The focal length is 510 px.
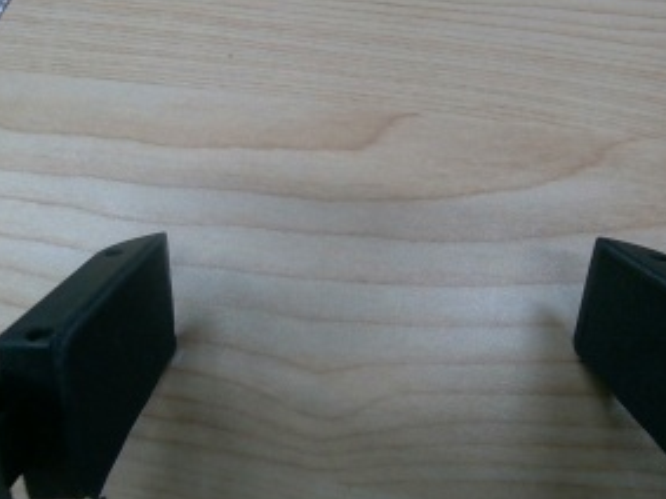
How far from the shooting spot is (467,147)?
11.7cm

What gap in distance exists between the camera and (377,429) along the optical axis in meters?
0.09

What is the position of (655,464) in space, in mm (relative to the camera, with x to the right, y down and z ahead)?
(55, 36, 88)

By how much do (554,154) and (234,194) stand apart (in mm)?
73

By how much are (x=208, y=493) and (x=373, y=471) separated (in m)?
0.03

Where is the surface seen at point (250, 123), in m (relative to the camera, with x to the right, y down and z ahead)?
(-0.020, -0.030, 0.121)

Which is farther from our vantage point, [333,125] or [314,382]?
[333,125]

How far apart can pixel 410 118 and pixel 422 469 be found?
0.251 feet

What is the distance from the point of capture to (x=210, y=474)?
0.283ft

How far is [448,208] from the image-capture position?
0.361ft

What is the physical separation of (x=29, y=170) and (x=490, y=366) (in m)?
0.11

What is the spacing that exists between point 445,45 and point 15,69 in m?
0.11

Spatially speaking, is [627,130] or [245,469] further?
[627,130]

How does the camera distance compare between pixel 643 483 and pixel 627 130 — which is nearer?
pixel 643 483

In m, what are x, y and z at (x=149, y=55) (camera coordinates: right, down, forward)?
(-0.048, -0.050, 0.131)

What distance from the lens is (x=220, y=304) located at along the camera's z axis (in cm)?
10.0

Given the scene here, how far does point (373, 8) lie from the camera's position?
13.9 centimetres

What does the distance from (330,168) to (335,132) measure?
0.033 feet

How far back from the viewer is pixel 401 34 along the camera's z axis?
135mm

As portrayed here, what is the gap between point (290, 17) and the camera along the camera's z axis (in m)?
0.14

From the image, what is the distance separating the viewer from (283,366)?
9.5 cm
